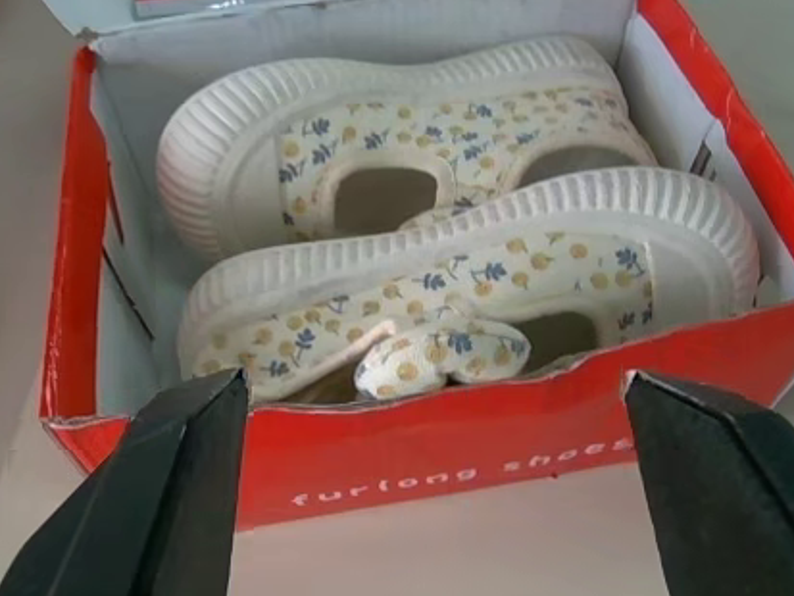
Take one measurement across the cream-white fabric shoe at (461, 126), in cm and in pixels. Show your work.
Real span ≈ 14.7 cm
Edge pixels: (158, 173), (626, 101)
Apparent span = √((626 - 158)² + (173 - 101)²) = 474 px
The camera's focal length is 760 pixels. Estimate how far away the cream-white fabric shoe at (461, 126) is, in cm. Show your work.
Depth = focal length · real span / apparent span = 760 · 14.7 / 474 = 23.6 cm
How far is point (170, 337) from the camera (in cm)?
25.7
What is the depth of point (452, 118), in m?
0.227
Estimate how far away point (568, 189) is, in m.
0.196
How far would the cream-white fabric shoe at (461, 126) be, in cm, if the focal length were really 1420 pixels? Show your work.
Depth = focal length · real span / apparent span = 1420 · 14.7 / 474 = 44.0 cm
